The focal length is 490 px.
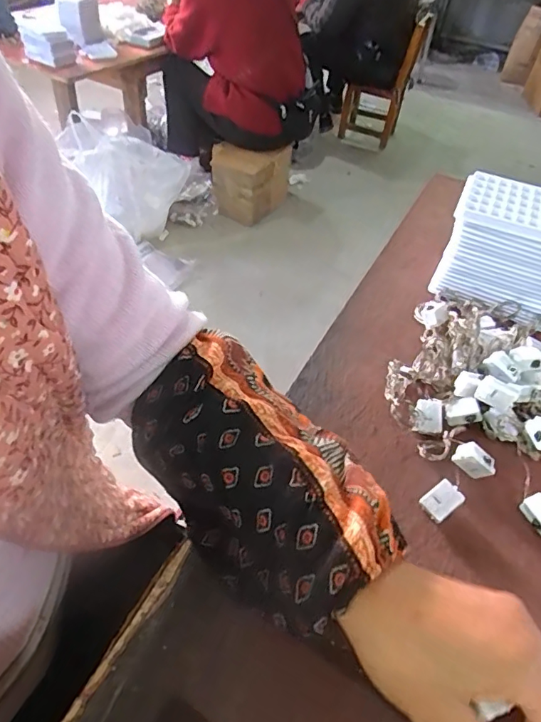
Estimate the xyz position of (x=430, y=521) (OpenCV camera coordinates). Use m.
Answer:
(0.116, 0.117, 0.360)

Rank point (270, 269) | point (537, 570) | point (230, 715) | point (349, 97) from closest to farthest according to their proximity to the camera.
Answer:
point (230, 715), point (537, 570), point (270, 269), point (349, 97)

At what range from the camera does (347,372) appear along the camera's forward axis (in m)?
0.447

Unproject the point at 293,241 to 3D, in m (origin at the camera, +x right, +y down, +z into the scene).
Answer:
(0.093, -0.482, 1.986)

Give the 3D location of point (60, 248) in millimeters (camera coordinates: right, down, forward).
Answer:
(-105, -56, 249)

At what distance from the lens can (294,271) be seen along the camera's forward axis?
190.7 cm

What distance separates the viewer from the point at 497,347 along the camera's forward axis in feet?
1.450

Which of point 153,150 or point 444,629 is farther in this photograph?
point 153,150

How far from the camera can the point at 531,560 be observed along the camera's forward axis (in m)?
0.346

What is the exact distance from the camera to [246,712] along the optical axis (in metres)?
0.270

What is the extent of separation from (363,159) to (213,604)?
257.9cm

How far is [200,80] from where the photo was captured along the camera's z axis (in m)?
1.771

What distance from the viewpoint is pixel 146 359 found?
0.304 metres

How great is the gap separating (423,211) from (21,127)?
1.782 ft

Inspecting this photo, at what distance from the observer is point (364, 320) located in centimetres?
50.3

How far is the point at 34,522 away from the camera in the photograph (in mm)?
282

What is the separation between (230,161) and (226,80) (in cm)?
25.9

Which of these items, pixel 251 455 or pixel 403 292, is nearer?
pixel 251 455

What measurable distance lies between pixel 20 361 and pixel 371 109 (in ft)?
9.000

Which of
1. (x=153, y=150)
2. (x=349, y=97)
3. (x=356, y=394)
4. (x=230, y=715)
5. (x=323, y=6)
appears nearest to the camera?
(x=230, y=715)

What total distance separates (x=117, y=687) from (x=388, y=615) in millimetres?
156

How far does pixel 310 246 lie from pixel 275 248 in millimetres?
142

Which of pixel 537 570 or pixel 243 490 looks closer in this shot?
pixel 243 490
